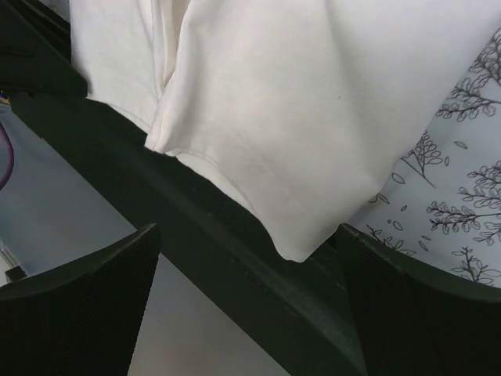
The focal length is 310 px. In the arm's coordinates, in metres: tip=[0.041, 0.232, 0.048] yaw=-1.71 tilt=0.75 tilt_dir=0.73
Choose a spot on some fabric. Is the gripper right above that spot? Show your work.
Fabric: pixel (293, 102)
Spot straight below the gripper: (279, 208)
Offset right in the picture ≈ 0.001 m
Offset up in the picture ≈ 0.057 m
Picture right, in the arm's axes = (cos(yaw), sin(yaw)) = (cos(-1.71), sin(-1.71)) = (-0.139, -0.990)
Picture up, in the arm's axes = (-sin(yaw), cos(yaw)) = (0.990, -0.139)
Move = offset right · picture right + offset up · picture up = 0.001 · (-0.139, -0.990) + 0.057 · (0.990, -0.139) = (0.056, -0.009) m
Goal = tip + move = (0.041, 0.232) + (0.056, -0.009) = (0.097, 0.223) m
Distance to move = √(0.056² + (-0.009)²) = 0.057 m
Lined up (within 0.02 m)? 0.057 ≥ 0.02, so no
